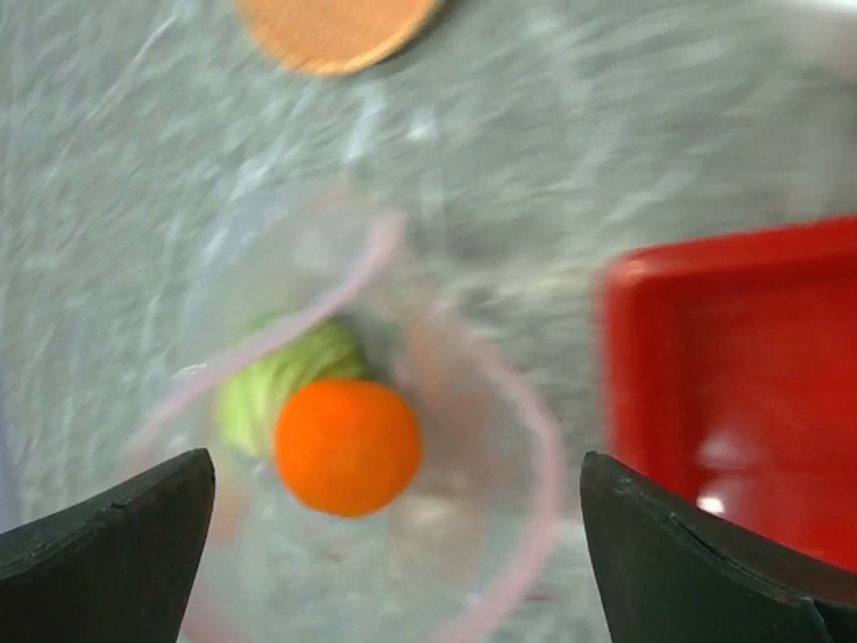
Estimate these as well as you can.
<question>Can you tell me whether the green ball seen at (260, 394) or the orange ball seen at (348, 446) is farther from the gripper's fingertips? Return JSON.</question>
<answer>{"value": "green ball"}</answer>
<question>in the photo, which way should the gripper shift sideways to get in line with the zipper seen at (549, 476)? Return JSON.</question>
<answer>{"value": "right"}</answer>
